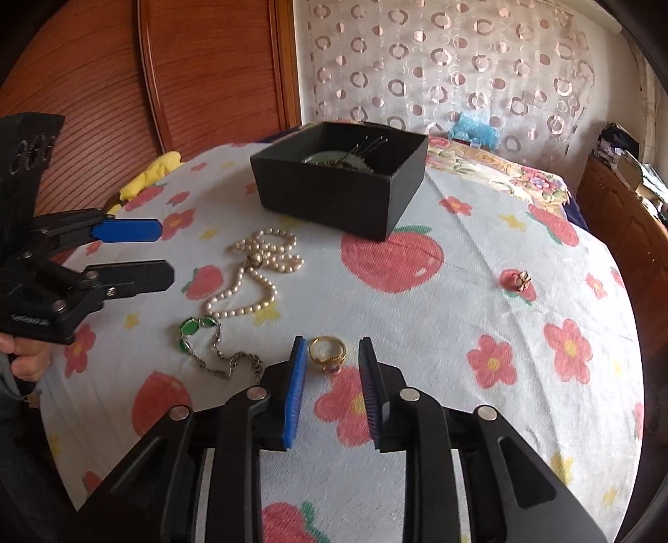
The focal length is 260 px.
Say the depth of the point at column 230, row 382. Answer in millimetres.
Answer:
Roughly 127 mm.
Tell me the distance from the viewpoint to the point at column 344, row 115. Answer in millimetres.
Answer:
About 1883 mm from the camera.
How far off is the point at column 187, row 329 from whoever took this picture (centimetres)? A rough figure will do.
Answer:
It's 15 cm away.
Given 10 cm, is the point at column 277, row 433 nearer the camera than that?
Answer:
Yes
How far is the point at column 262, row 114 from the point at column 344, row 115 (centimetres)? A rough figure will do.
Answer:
Somewhere around 112 cm.
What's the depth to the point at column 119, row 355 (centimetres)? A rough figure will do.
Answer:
I'd estimate 13 cm.
